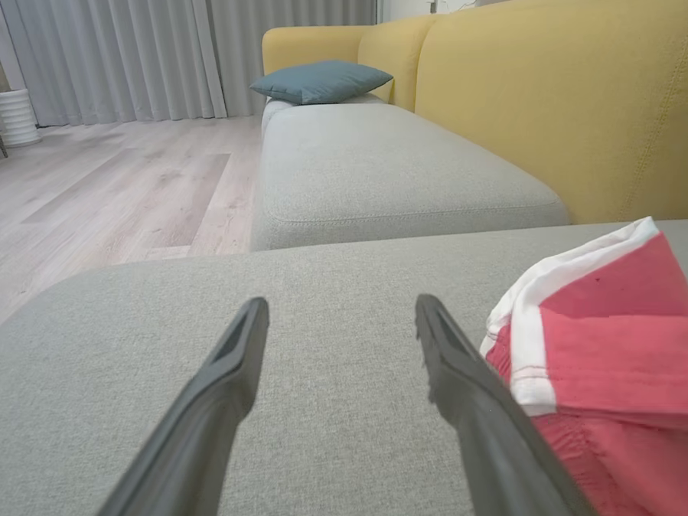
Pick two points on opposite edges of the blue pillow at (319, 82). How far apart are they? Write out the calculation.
Real size ≈ 66.1 cm
Opposite edges: (249, 86), (391, 78)
Size in the image = √((391 - 249)² + (86 - 78)²) = 142 px
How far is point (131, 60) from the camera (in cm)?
307.1
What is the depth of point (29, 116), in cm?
257.1
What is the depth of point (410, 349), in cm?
26.8
